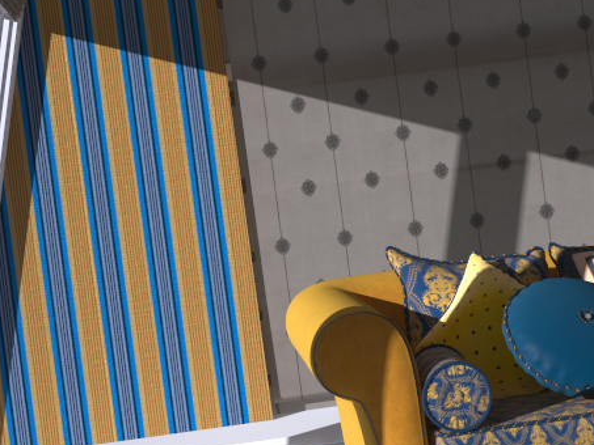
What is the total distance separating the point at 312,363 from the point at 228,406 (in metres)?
2.14

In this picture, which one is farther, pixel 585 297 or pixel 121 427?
pixel 121 427

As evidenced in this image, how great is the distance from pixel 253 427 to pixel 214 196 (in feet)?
3.67

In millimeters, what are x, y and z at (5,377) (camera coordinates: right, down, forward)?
(-1396, 746, 5524)

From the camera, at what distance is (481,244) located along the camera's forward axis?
582 cm

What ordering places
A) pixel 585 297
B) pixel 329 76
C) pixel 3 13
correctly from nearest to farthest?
pixel 585 297, pixel 3 13, pixel 329 76

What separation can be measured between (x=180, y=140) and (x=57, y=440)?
156 cm

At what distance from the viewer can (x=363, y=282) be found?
4.44 metres

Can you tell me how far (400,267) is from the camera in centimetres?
423

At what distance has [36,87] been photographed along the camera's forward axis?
5497 millimetres

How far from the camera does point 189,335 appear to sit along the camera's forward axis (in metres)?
5.63

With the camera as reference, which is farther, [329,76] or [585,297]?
[329,76]

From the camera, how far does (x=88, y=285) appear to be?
5.56 metres

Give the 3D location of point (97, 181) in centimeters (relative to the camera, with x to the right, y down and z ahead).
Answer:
(-96, -20, 555)

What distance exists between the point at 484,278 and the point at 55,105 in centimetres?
244

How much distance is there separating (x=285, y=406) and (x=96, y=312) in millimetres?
1052

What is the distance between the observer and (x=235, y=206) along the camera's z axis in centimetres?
563

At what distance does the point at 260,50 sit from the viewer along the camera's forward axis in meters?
5.65

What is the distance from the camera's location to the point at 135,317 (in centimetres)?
559

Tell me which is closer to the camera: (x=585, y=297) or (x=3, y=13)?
(x=585, y=297)

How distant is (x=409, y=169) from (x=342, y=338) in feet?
7.54

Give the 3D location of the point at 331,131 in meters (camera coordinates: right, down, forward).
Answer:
(0.16, -0.45, 5.71)

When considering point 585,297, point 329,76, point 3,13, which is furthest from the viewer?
point 329,76
